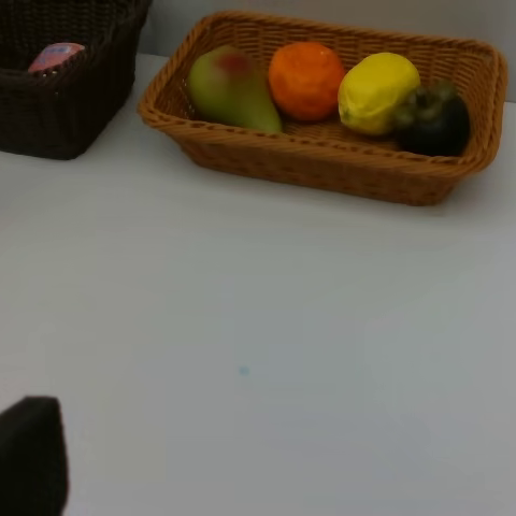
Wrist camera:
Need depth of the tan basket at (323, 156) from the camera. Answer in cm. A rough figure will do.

50

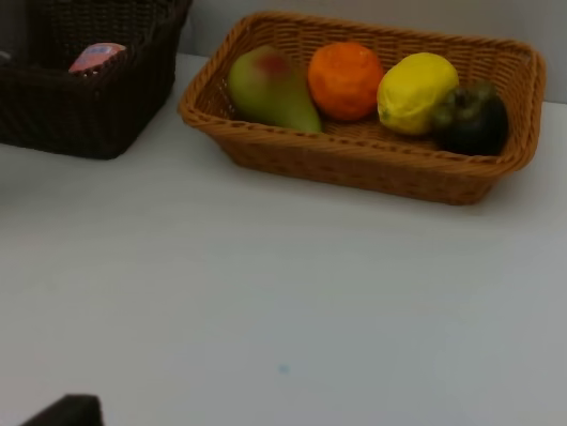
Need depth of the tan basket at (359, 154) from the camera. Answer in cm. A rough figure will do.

50

